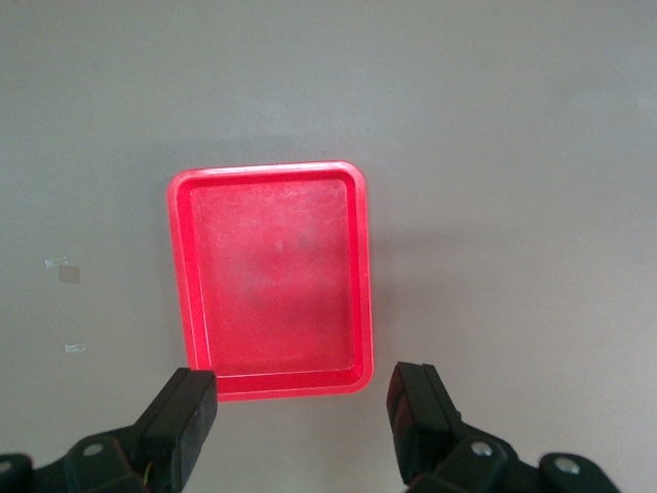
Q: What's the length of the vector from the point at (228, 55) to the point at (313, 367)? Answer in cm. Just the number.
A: 45.6
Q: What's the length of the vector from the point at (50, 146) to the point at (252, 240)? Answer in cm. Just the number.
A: 30.1
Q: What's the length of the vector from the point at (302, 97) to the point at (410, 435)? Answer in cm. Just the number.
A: 45.8
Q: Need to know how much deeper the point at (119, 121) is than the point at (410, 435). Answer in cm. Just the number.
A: 34.1
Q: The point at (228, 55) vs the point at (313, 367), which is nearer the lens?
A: point at (228, 55)
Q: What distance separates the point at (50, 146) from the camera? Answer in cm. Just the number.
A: 53.7
